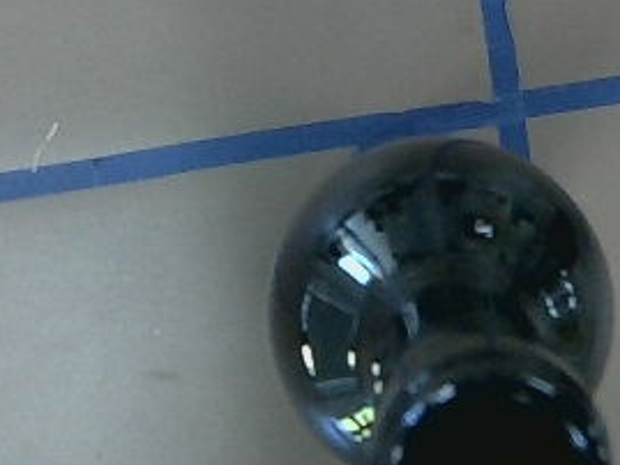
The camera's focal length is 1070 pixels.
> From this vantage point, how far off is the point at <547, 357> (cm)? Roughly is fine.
About 15 centimetres
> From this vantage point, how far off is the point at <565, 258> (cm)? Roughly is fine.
About 21 centimetres
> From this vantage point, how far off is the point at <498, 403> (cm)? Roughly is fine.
About 14 centimetres
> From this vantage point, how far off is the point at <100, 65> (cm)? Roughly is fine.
About 37 centimetres
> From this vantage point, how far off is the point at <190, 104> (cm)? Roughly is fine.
About 37 centimetres
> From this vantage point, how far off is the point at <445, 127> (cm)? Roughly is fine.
About 36 centimetres
